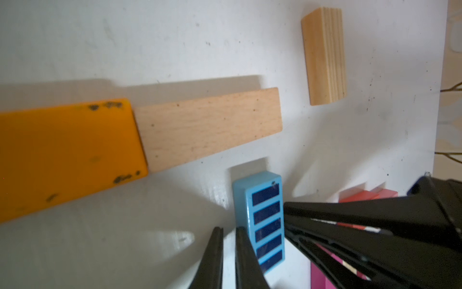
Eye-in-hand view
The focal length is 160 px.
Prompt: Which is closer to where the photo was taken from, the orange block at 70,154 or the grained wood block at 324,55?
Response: Of the orange block at 70,154 and the grained wood block at 324,55, the one in front from the camera's view is the orange block.

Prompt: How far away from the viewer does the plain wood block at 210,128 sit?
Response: In this image, the depth of the plain wood block at 210,128 is roughly 0.074 metres.

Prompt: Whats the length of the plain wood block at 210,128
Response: The estimated length of the plain wood block at 210,128 is 0.072 metres.

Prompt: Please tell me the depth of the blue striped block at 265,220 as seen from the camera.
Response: The distance between the lens and the blue striped block at 265,220 is 0.093 metres.

